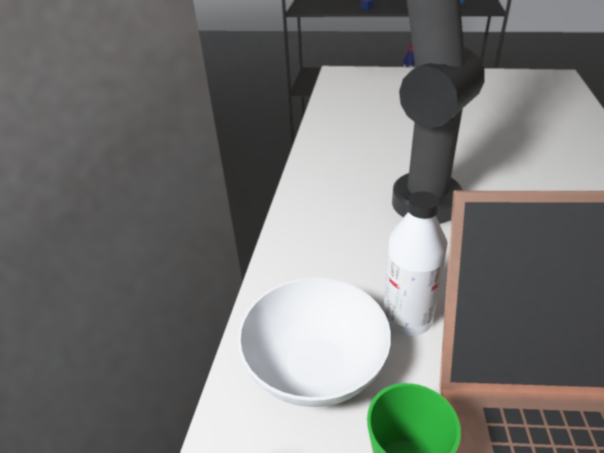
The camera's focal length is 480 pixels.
distance camera to the bowl at (x=314, y=341) (centimetres): 56.0
depth of pixel (x=197, y=101) (centimetres): 129.1
distance from the bottle at (x=414, y=266) to pixel (x=497, y=232) (centimetres): 9.2
farther object (the bottle at (x=414, y=266) | pixel (x=118, y=40)): pixel (x=118, y=40)
camera range to pixel (x=559, y=99) (centimetres): 103.9
proximity winner pixel (x=332, y=268) vs pixel (x=466, y=349): pixel (x=466, y=349)
